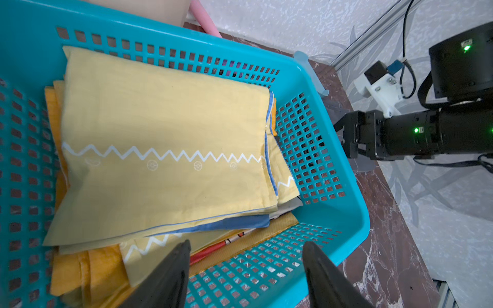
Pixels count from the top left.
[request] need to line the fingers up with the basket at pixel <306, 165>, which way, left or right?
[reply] right
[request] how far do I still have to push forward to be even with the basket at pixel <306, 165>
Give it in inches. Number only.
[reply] 7.4
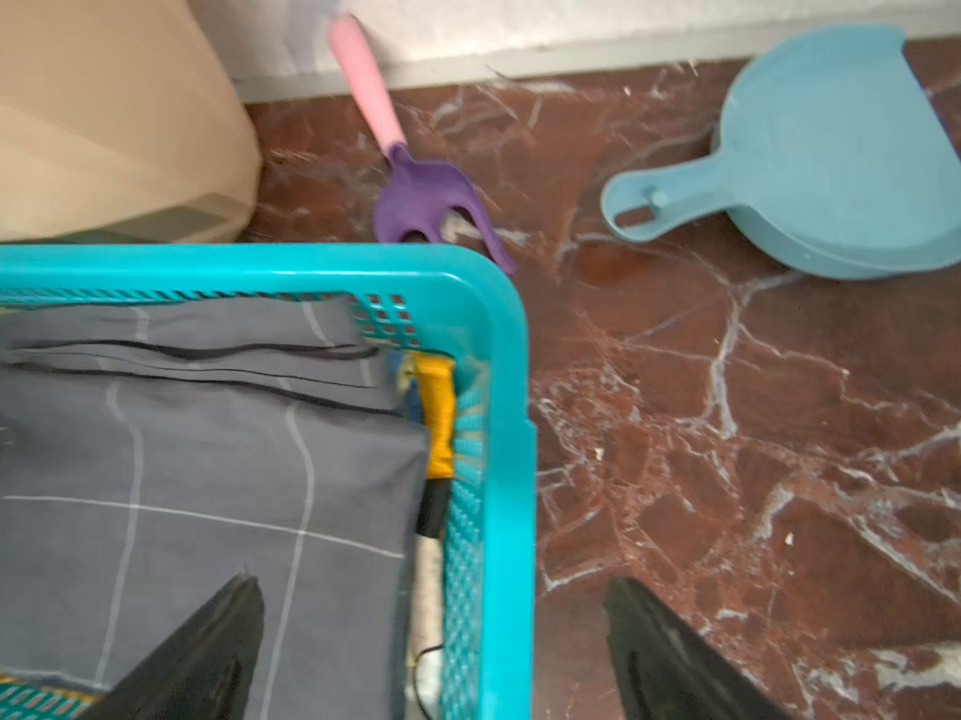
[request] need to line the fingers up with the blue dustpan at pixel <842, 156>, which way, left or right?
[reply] right
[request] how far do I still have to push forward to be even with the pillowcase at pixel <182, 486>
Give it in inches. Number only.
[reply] 3.8
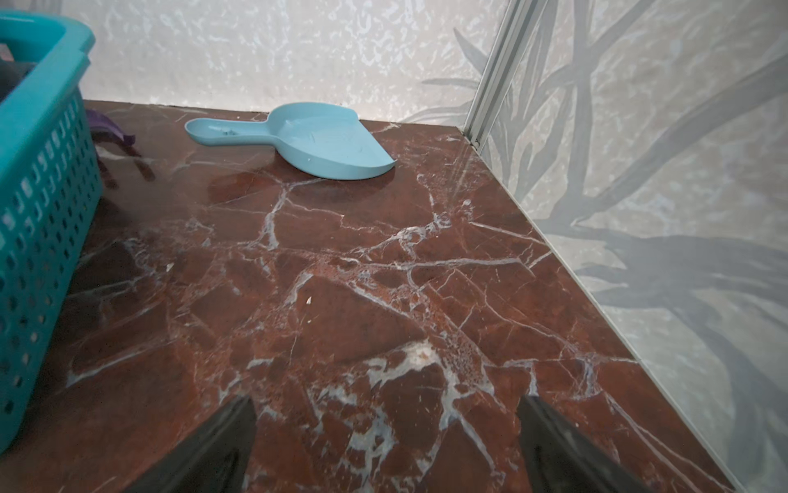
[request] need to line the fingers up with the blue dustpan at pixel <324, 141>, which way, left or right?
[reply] left
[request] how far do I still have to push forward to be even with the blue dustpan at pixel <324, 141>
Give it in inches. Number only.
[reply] 11.3
